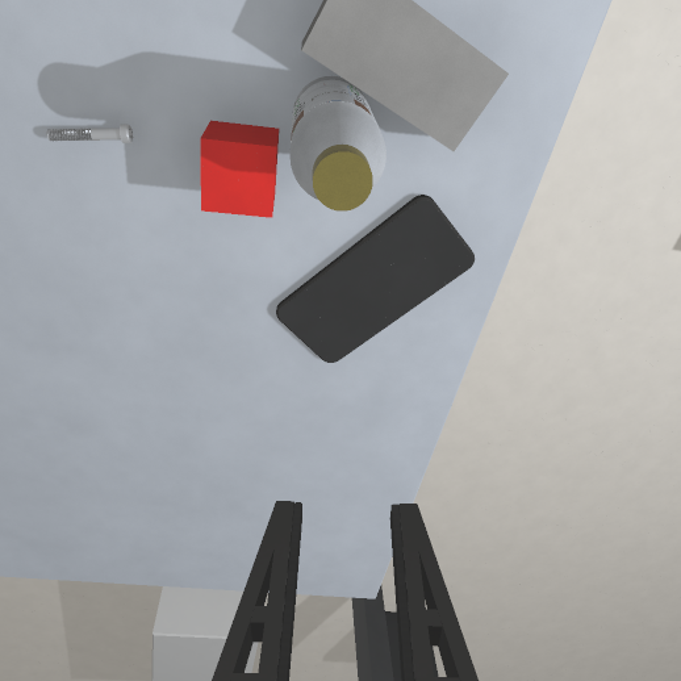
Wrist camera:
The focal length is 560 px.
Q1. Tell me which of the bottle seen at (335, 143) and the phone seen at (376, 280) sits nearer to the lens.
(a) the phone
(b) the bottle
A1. (b)

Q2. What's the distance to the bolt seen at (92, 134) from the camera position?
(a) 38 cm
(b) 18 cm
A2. (a)

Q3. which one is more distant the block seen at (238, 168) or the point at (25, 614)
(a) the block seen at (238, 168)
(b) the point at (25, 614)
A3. (b)

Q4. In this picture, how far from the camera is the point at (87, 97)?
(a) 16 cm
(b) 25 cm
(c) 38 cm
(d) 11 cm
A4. (c)

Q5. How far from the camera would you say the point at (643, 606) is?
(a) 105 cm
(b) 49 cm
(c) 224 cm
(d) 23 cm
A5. (c)

